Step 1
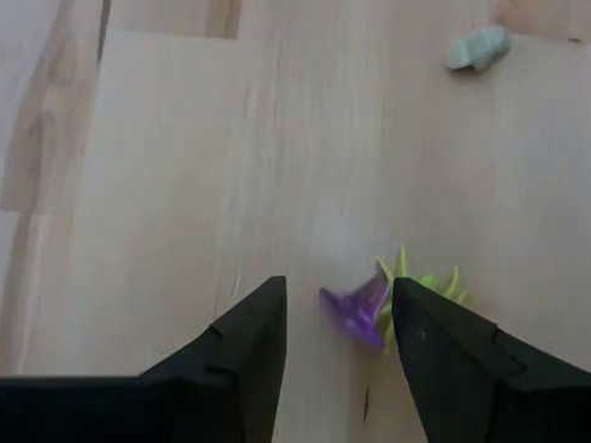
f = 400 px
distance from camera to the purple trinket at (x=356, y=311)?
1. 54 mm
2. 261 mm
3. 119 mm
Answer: 3.
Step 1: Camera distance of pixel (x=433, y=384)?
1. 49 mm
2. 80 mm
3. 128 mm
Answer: 2.
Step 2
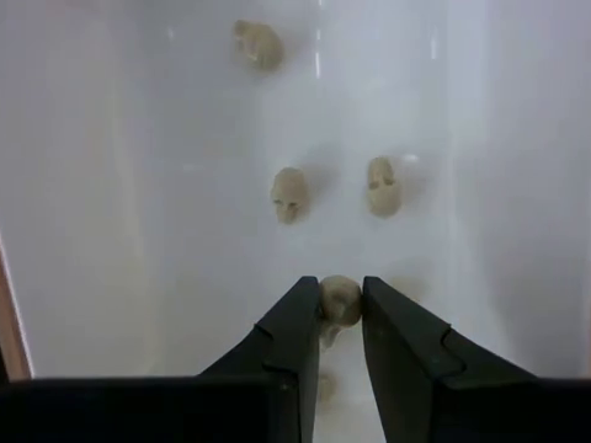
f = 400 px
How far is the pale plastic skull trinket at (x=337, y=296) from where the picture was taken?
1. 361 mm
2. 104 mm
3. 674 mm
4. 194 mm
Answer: 2.
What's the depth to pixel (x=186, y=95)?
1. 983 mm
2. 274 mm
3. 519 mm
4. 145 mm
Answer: 4.
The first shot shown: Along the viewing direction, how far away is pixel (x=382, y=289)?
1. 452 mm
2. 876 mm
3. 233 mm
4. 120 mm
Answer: 4.
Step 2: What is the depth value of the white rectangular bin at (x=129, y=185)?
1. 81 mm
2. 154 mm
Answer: 2.
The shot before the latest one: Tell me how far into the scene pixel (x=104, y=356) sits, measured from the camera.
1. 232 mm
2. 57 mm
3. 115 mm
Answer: 3.
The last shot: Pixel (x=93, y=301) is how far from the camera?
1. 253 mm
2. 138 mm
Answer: 2.
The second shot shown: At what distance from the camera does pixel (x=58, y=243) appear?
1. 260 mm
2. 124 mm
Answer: 2.
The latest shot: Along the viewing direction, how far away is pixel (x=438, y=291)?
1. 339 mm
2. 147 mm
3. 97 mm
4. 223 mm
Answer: 2.
